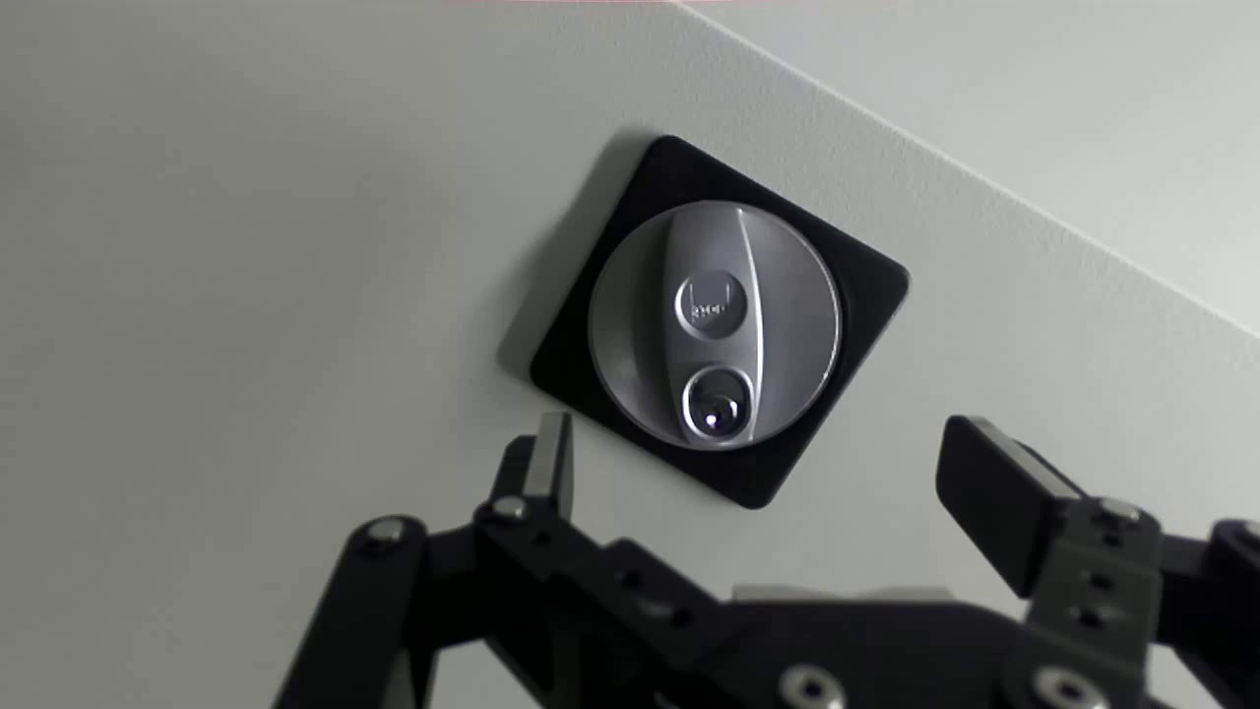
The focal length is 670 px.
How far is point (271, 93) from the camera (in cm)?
22.8
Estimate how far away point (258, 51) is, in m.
0.226
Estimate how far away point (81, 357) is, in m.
0.246
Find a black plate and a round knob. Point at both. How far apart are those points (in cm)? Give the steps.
Black plate: at (679, 167), depth ~ 21.8 cm
Round knob: at (715, 325), depth ~ 21.4 cm
Difference in the image plane ~ 5.2 cm
Depth difference = 21.8 - 21.4 = 0.4 cm
Distance = sqrt(difference in the image plane**2 + depth difference**2) = sqrt(5.2**2 + 0.4**2) = 5.2 cm
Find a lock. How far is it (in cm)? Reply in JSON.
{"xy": [718, 407], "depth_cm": 21.3}
